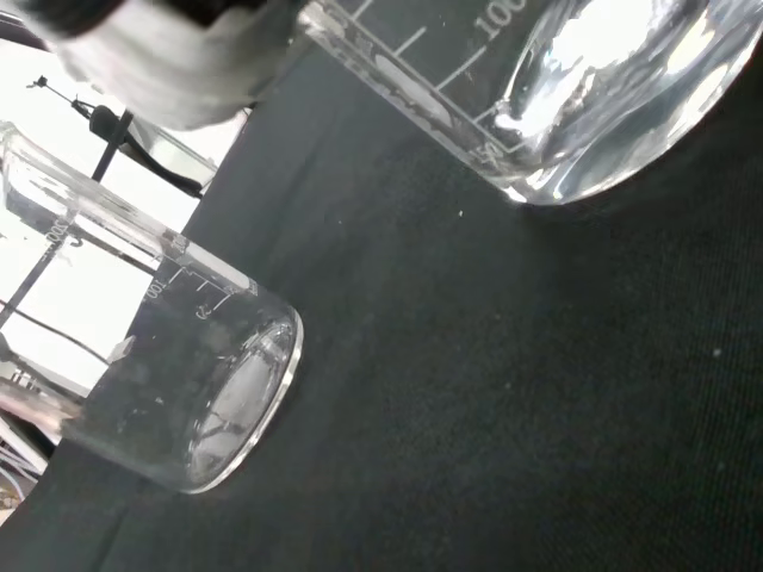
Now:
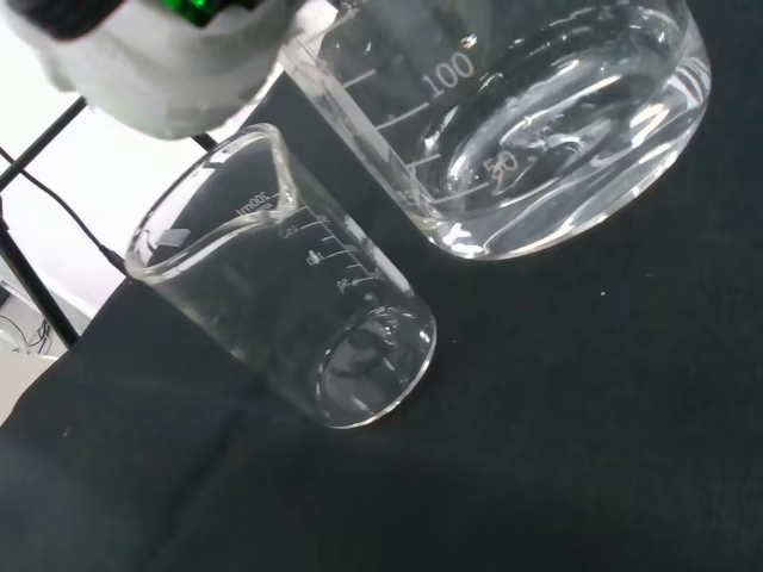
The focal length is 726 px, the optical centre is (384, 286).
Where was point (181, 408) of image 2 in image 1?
[87, 519]
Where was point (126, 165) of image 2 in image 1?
hidden
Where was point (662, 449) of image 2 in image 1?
[522, 372]
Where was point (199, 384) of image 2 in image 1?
[106, 486]
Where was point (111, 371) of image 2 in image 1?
[49, 501]
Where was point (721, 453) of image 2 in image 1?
[595, 346]
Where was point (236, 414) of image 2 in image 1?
[126, 508]
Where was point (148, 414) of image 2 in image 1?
[63, 537]
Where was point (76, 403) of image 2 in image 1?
[18, 546]
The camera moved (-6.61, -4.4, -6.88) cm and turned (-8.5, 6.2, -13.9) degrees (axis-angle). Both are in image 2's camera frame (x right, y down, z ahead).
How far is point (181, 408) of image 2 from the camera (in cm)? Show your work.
Same point in image 1: (87, 519)
Lens distortion: small
With the camera's turn undone = (87, 519) rotated by (8.5, -6.2, 13.9) degrees = (-35, 327)
Disparity in x = -35 - 181 = -216 px
Pixels from centre = -35 - 384 = -419 px
Depth = (focal length * move right - pixels from centre * move ahead) / disparity = (726 * (-6.61) - (-419) * (-6.88)) / (-216) = (-4798.86 - 2882.72) / (-216) = -7681.58 / (-216) = 35.6 cm
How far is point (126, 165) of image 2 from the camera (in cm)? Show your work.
Same point in image 1: hidden, so can't triangulate
Estimated depth ≈ 118.1 cm
